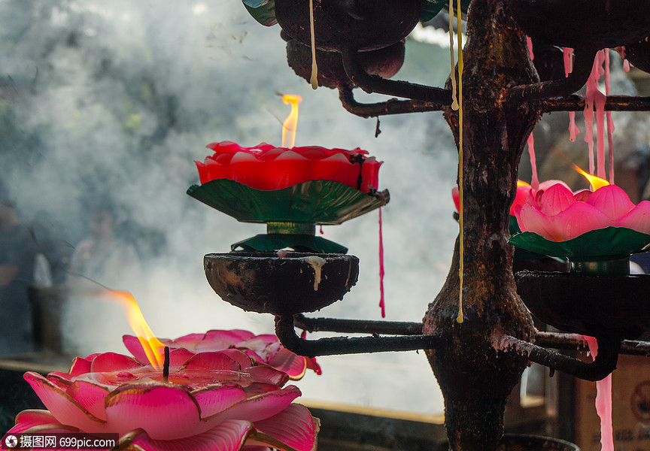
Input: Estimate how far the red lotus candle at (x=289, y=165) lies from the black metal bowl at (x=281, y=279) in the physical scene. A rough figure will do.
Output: Around 8 cm.
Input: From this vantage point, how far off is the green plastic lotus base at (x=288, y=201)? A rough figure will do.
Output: Somewhere near 62 cm.
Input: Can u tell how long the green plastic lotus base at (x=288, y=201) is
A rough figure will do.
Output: Somewhere around 13 cm.
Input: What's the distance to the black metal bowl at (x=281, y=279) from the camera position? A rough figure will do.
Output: I'd say 56 cm.
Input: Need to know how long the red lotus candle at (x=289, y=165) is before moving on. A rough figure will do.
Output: Roughly 12 cm at its longest.
